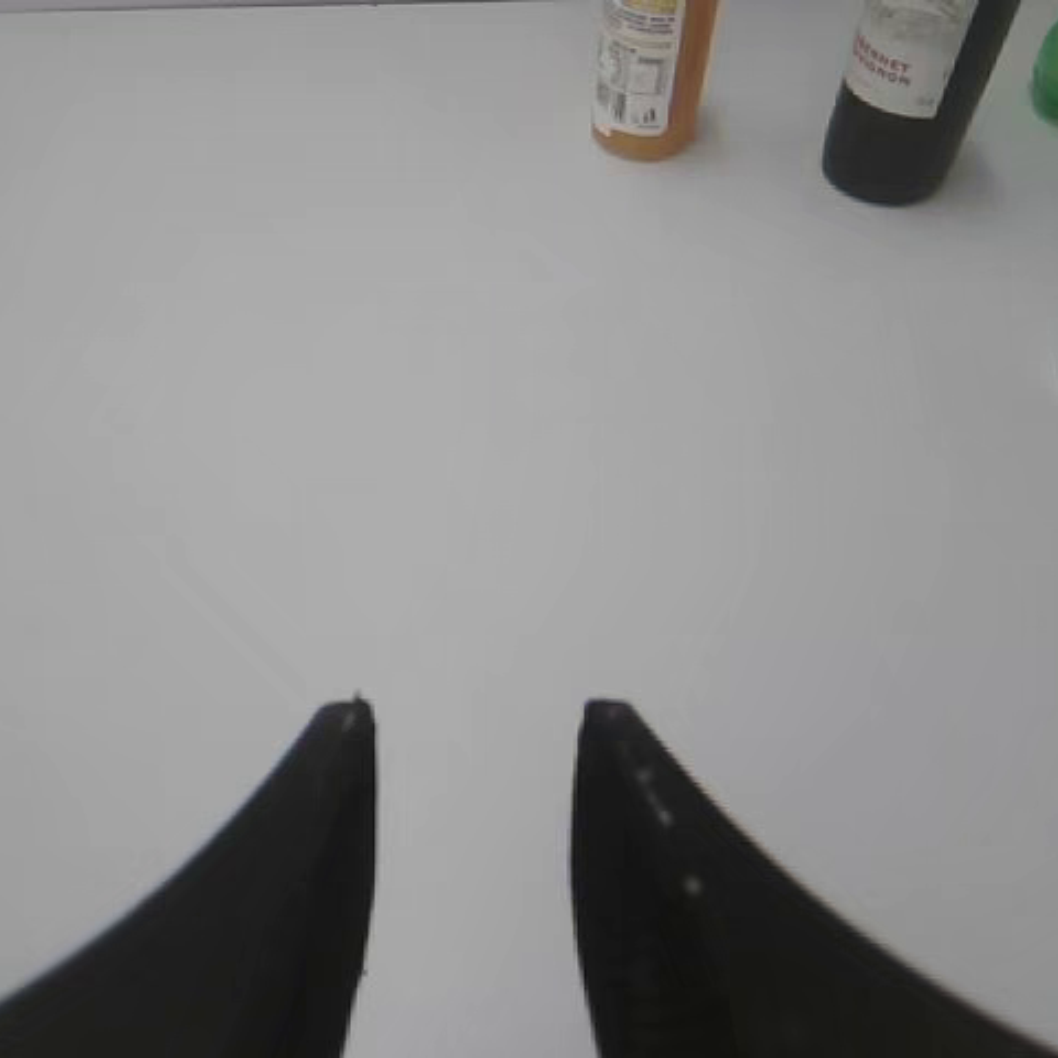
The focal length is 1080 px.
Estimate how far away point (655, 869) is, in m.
0.084
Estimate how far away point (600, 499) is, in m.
0.408
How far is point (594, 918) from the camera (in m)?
0.105
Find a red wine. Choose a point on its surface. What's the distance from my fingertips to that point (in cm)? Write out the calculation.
Where the fingertips would meet: pixel (474, 790), depth ≈ 12.0 cm
Red wine: pixel (924, 54), depth ≈ 45.0 cm
Forward = object depth - fingertip depth = 45.0 - 12.0 = 33.0 cm
Right of the fingertips ≈ 19.1 cm
Down from the fingertips ≈ -21.6 cm
Straight-line distance = sqrt(forward^2 + right^2 + down^2) = sqrt(33.0^2 + 19.1^2 + (-21.6)^2) = 43.8 cm
